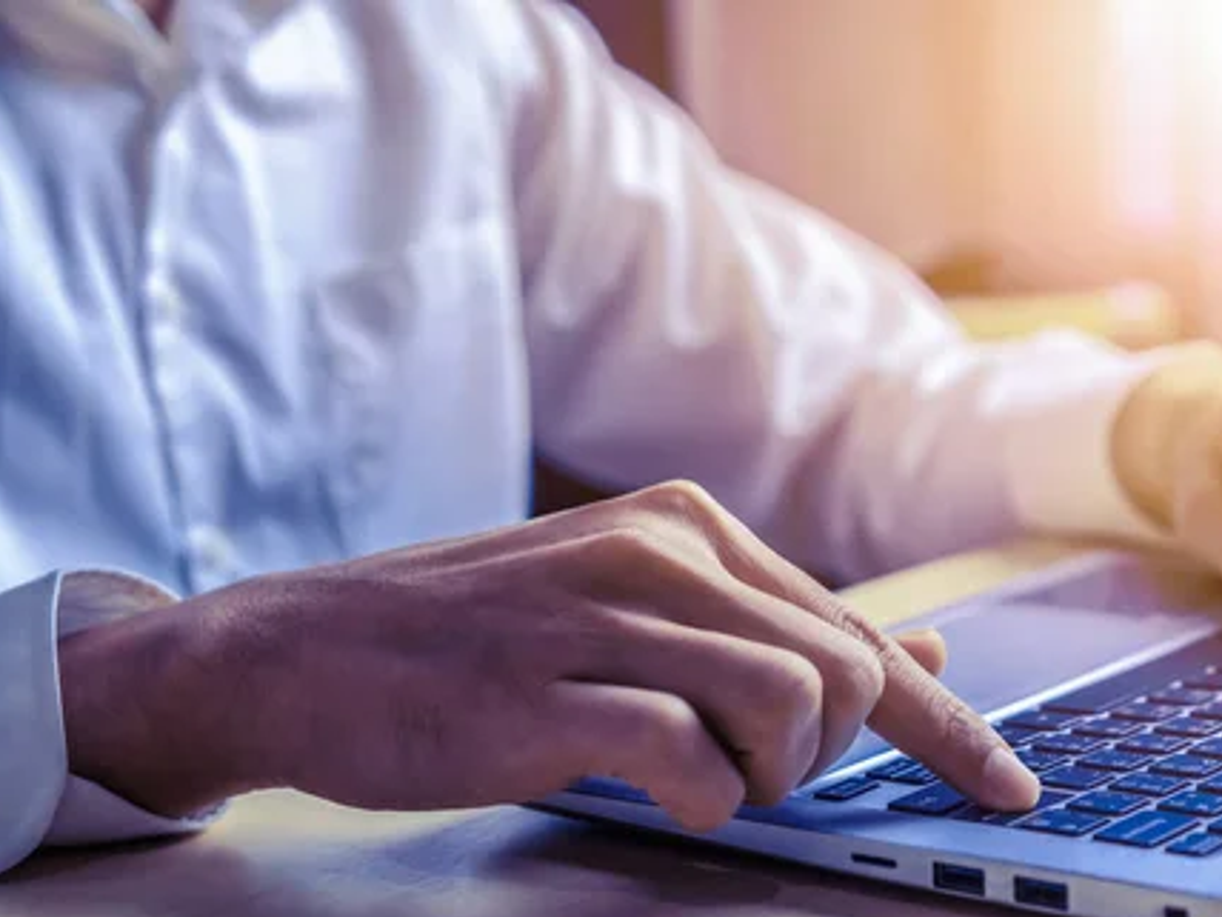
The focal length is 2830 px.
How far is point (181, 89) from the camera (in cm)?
108.4
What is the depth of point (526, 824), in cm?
73.9
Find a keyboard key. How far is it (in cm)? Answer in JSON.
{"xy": [1146, 829], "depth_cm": 66.0}
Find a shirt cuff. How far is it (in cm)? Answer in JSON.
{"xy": [81, 792], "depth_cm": 73.7}
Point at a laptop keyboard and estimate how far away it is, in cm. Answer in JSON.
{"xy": [1197, 738], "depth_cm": 74.1}
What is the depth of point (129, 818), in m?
0.74
